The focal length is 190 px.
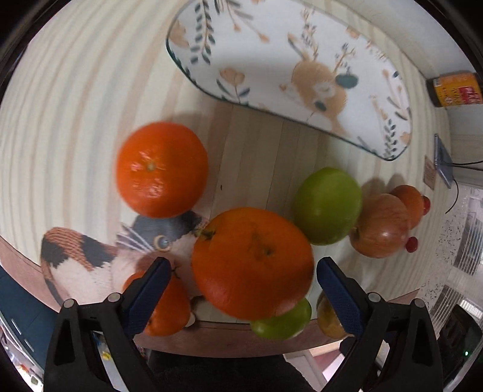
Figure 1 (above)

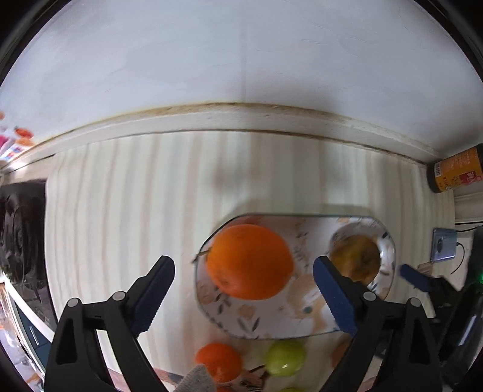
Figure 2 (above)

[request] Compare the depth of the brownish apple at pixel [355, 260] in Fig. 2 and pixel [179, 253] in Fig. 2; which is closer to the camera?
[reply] the brownish apple at pixel [355, 260] in Fig. 2
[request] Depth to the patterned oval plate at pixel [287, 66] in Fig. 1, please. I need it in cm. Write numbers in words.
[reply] thirteen centimetres
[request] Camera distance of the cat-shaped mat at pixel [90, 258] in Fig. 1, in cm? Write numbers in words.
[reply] fourteen centimetres
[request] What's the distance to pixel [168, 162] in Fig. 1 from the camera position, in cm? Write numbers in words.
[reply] nine centimetres
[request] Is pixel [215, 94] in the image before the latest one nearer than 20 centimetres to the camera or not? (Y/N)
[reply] Y
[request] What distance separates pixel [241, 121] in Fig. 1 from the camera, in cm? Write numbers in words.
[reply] fourteen centimetres
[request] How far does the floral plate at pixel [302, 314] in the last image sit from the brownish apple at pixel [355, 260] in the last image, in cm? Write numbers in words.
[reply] ten centimetres
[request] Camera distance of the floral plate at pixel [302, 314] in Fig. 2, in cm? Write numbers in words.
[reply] twenty-one centimetres
